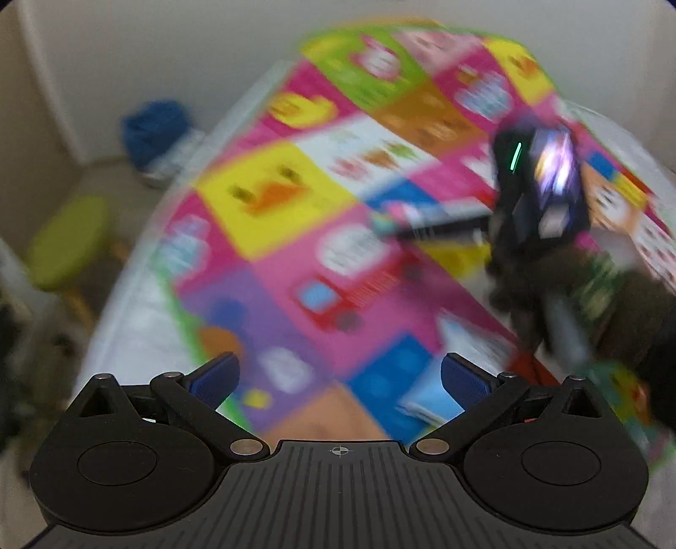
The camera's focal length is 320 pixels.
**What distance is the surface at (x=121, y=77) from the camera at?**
43.5 inches

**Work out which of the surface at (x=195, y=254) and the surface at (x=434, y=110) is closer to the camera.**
the surface at (x=195, y=254)

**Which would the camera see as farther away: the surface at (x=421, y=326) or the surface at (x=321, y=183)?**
the surface at (x=321, y=183)

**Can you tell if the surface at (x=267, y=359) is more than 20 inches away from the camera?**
no

